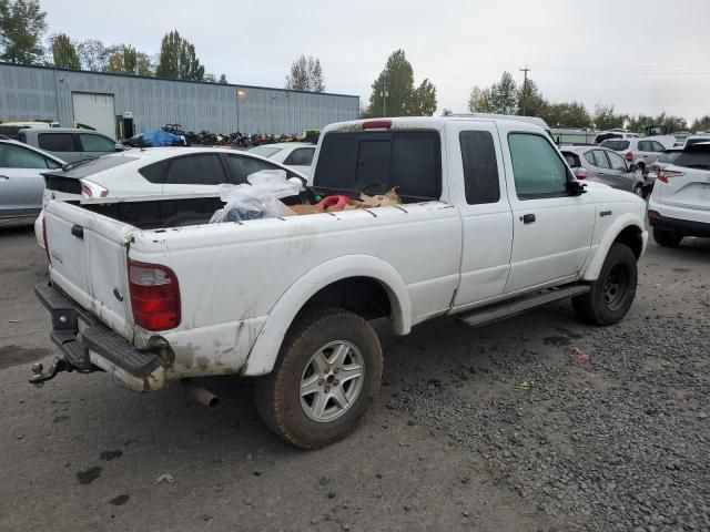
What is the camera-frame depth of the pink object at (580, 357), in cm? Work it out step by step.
Opposite edges: (572, 352), (590, 364)
True size parallel to the image plane ~ 18.4 cm
Size in the image = sqrt((590 - 572)**2 + (364 - 352)**2) = 22 px
Focal length ~ 570 px
Distance from the camera = focal length * true size / size in the image = 570 * 18.4 / 22 = 476.7 cm
